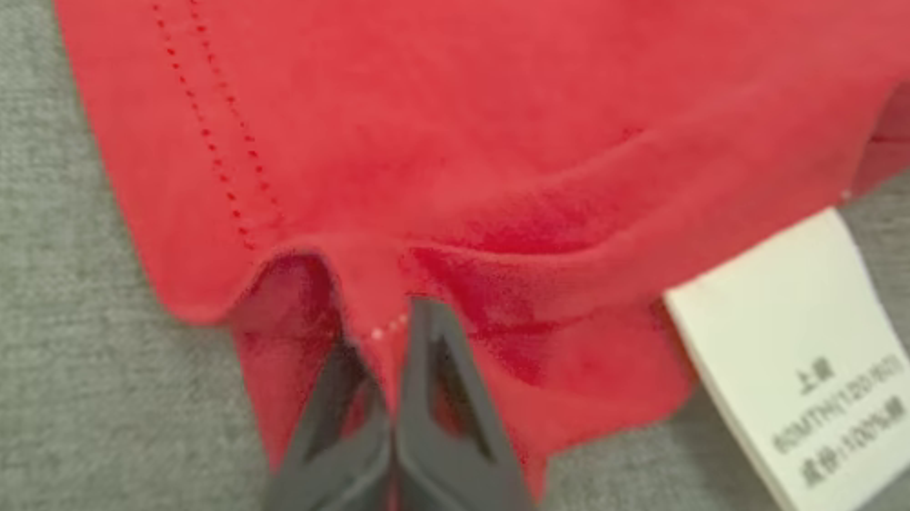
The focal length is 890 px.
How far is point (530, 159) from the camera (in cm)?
11.7
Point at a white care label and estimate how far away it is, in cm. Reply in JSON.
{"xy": [794, 344], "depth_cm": 10.7}
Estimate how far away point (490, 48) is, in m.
0.125
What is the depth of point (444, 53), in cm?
12.4
